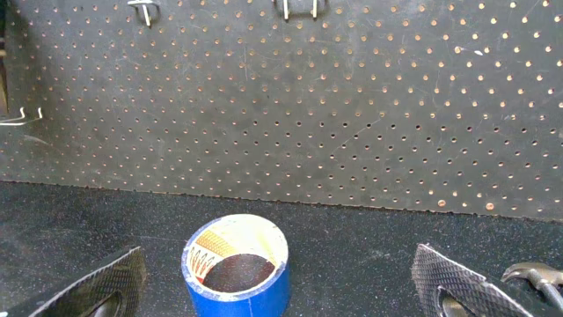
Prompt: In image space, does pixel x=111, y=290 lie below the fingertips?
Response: yes

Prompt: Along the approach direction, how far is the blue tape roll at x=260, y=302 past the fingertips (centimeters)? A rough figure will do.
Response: 6 cm

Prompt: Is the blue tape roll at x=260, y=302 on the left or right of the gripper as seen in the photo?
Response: left

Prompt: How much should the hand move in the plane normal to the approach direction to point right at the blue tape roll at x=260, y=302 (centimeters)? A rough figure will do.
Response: 2 cm to the left, then 11 cm down

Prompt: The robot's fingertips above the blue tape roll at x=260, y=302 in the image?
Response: yes

